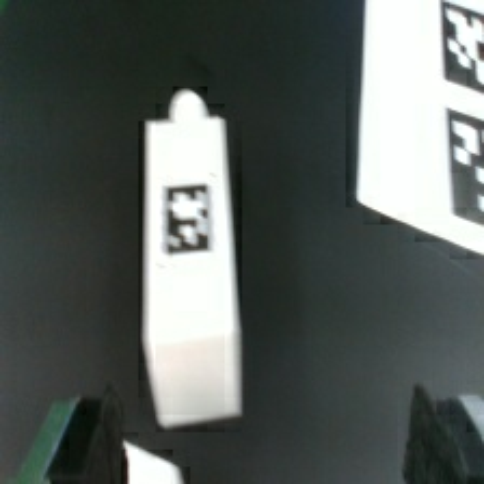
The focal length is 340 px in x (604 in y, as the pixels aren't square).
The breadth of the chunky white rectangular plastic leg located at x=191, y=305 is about 37 mm.
